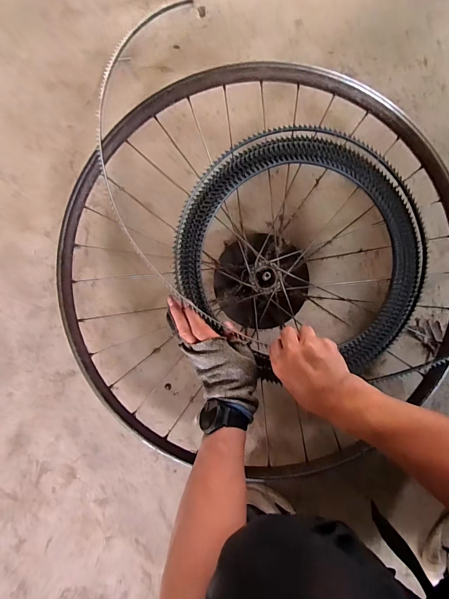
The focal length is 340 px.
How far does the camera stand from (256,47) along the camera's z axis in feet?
2.01

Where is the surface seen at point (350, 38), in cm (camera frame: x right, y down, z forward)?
(21.4, -43.9, 60.5)

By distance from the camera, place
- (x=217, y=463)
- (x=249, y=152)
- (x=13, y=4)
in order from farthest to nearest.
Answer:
(x=13, y=4), (x=249, y=152), (x=217, y=463)

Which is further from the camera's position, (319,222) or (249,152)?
(319,222)

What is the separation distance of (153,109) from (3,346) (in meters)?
0.47

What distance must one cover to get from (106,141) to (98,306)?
263 mm

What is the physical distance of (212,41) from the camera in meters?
0.62

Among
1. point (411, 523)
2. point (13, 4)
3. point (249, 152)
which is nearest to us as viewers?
point (249, 152)

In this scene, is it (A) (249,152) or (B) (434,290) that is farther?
(B) (434,290)

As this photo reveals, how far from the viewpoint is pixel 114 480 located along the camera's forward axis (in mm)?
584

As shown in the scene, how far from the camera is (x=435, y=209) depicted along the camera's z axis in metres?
0.58

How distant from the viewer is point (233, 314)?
22.20 inches

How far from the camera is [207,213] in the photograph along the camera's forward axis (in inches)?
20.09

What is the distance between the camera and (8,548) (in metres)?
0.59

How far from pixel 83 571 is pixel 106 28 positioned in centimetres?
96.9

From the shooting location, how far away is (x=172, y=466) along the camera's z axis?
58.4 cm

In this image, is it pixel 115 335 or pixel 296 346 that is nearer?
pixel 296 346

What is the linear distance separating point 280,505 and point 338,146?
58.3 centimetres

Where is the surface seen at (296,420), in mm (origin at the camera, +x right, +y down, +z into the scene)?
(131, 221, 589)

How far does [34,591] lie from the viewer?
1.885 feet

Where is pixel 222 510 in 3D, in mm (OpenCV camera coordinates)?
(-2, 250, 377)

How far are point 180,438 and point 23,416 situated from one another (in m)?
0.29

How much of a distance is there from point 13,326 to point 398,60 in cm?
81.2
